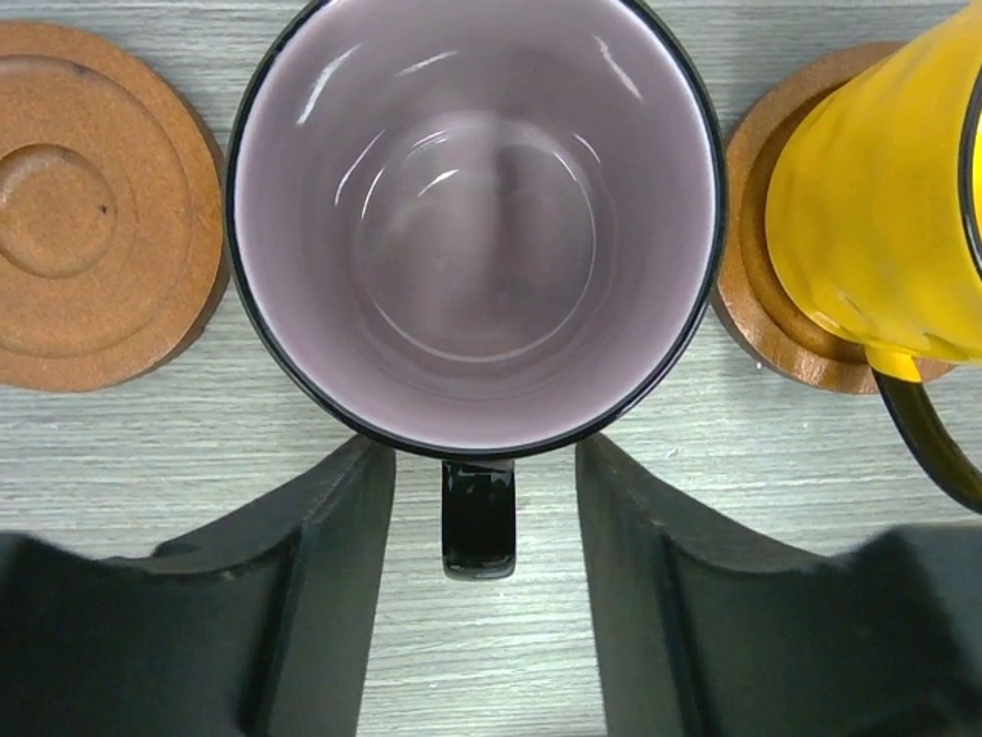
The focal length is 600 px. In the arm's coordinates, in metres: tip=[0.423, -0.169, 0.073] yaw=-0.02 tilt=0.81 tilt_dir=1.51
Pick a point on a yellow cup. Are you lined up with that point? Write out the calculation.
Yellow cup: pixel (875, 195)
Going straight down, the gripper lands at: (482, 439)
Error right in the image ≈ 0.084 m
Error up in the image ≈ 0.058 m
Image right, in the arm's axes = (cos(yaw), sin(yaw)) = (cos(-0.02), sin(-0.02)) = (1.000, -0.020)
Image up, in the arm's axes = (-sin(yaw), cos(yaw)) = (0.020, 1.000)
Move = error right × image right + error up × image up = 0.084 × (1.000, -0.020) + 0.058 × (0.020, 1.000) = (0.085, 0.056) m
New position = tip + move = (0.423, -0.169) + (0.085, 0.056) = (0.508, -0.113) m
Length of the move = √(0.085² + 0.056²) = 0.102 m
Lined up (within 0.02 m)? 0.102 ≥ 0.02, so no
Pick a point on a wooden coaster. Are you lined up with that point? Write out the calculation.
Wooden coaster: pixel (114, 275)
Going straight down, the gripper lands at: (482, 439)
Error right in the image ≈ -0.113 m
Error up in the image ≈ 0.042 m
Image right, in the arm's axes = (cos(yaw), sin(yaw)) = (cos(-0.02), sin(-0.02)) = (1.000, -0.020)
Image up, in the arm's axes = (-sin(yaw), cos(yaw)) = (0.020, 1.000)
Move = error right × image right + error up × image up = -0.113 × (1.000, -0.020) + 0.042 × (0.020, 1.000) = (-0.112, 0.044) m
New position = tip + move = (0.423, -0.169) + (-0.112, 0.044) = (0.311, -0.125) m
Length of the move = √((-0.112)² + 0.044²) = 0.120 m
Lined up (within 0.02 m)? 0.120 ≥ 0.02, so no
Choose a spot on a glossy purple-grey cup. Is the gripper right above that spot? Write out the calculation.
Glossy purple-grey cup: pixel (533, 246)
Going straight down, the gripper lands at: (482, 439)
Error right in the image ≈ 0.016 m
Error up in the image ≈ 0.051 m
Image right, in the arm's axes = (cos(yaw), sin(yaw)) = (cos(-0.02), sin(-0.02)) = (1.000, -0.020)
Image up, in the arm's axes = (-sin(yaw), cos(yaw)) = (0.020, 1.000)
Move = error right × image right + error up × image up = 0.016 × (1.000, -0.020) + 0.051 × (0.020, 1.000) = (0.017, 0.051) m
New position = tip + move = (0.423, -0.169) + (0.017, 0.051) = (0.440, -0.118) m
Length of the move = √(0.017² + 0.051²) = 0.054 m
Lined up (within 0.02 m)? 0.054 ≥ 0.02, so no
